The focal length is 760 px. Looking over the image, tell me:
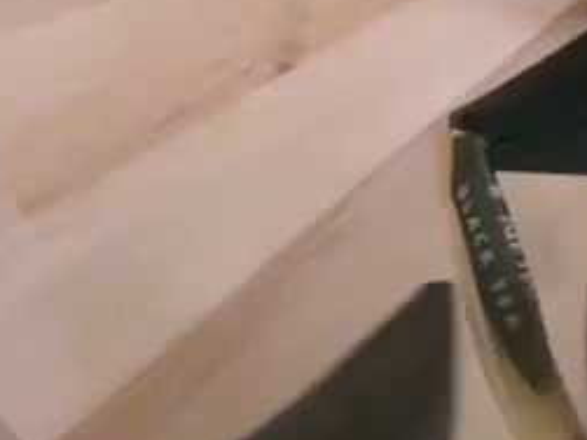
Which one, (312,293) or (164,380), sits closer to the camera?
(164,380)

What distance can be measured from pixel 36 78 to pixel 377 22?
0.139m

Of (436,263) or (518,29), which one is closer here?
(436,263)

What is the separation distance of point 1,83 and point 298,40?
103mm

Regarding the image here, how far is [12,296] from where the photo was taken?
198 millimetres

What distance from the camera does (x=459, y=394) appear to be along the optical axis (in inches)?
9.91

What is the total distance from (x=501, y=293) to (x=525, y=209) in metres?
0.205

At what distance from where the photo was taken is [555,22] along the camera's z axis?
0.382 m

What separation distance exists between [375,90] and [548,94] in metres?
0.169

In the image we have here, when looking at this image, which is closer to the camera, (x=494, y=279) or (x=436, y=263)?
(x=494, y=279)

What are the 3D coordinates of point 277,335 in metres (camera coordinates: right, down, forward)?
(-0.003, 0.033, 0.227)

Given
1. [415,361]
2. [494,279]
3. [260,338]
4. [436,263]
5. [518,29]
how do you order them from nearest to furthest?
1. [415,361]
2. [494,279]
3. [260,338]
4. [436,263]
5. [518,29]

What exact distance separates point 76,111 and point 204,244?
0.050 m

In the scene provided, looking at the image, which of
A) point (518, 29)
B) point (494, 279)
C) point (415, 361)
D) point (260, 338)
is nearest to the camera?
point (415, 361)

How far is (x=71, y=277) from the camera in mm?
206

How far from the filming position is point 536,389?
11.1 cm

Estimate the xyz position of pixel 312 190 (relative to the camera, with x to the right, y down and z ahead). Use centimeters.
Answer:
(0.7, -1.0, 25.5)

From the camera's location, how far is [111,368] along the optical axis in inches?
7.95

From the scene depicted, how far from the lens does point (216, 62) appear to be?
10.10 inches

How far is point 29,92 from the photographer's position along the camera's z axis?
22.1cm

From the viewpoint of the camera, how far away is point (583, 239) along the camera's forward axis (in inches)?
12.62

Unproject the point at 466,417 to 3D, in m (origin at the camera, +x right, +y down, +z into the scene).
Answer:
(0.058, 0.066, 0.249)

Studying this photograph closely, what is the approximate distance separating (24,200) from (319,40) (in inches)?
4.88
